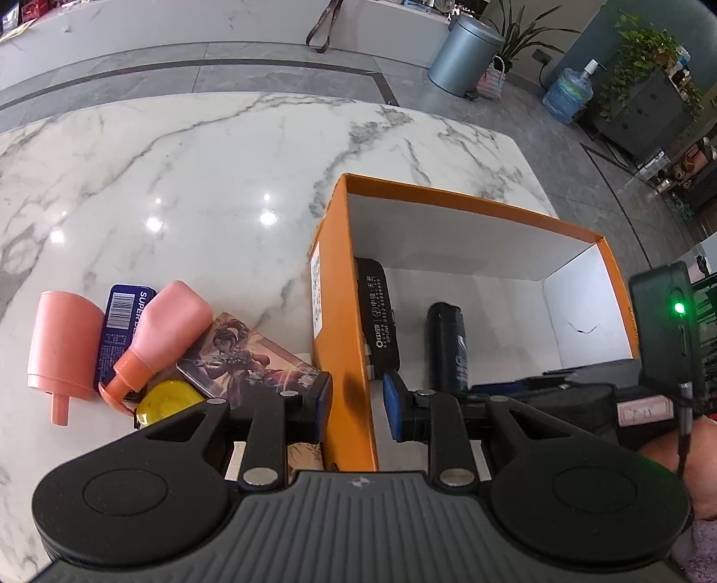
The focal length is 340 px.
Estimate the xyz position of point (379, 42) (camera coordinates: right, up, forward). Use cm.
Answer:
(9.6, 123.5, 125.8)

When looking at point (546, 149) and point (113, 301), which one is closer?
point (113, 301)

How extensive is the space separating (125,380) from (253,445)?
16.9 cm

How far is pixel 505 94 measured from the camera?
1.642 meters

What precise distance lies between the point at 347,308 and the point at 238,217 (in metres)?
0.183

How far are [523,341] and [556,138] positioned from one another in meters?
1.938

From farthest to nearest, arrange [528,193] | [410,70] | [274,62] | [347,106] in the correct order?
[410,70], [274,62], [528,193], [347,106]

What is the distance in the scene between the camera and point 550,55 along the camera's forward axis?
153.8 centimetres

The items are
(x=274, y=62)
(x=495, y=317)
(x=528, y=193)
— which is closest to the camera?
(x=495, y=317)

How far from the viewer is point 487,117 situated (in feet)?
4.547

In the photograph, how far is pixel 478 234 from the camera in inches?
10.56

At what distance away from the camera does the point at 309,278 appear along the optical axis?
0.289m

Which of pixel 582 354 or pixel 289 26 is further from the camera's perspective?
pixel 289 26

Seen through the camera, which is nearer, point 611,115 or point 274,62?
point 274,62

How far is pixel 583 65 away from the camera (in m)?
1.511

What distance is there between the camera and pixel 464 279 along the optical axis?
339 millimetres

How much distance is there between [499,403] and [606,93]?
280.8 cm

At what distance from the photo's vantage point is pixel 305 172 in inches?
13.31

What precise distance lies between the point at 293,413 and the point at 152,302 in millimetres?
159

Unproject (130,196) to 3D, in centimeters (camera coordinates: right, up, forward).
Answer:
(-22.9, 10.2, 26.4)

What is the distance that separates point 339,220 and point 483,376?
210mm

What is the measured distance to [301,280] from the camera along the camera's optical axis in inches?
11.27

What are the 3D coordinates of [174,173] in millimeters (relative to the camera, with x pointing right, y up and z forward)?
(-192, 130, 289)
